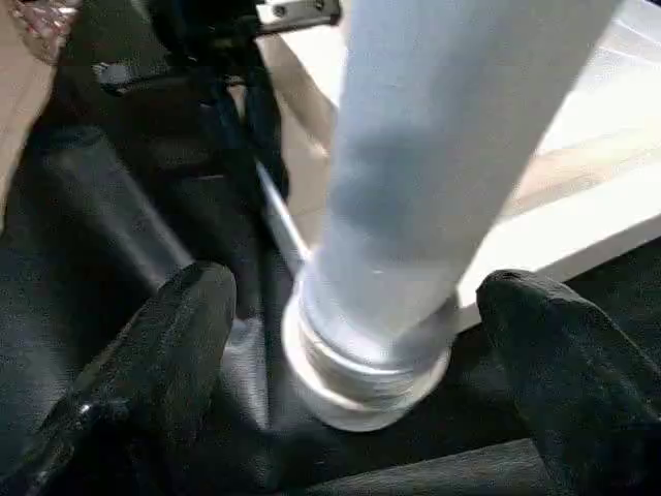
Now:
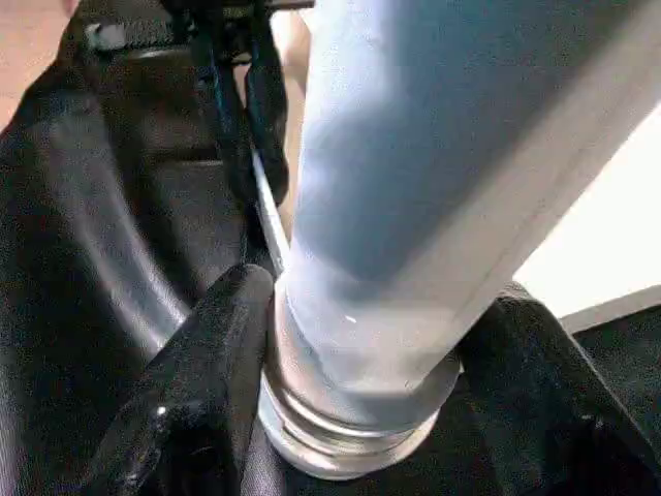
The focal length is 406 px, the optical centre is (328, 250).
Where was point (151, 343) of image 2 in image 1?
hidden
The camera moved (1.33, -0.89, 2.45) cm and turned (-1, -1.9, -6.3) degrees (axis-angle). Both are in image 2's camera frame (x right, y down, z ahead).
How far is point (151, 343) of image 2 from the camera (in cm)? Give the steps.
Same point in image 1: hidden, so can't triangulate
Depth by eye ≈ 17.9 cm
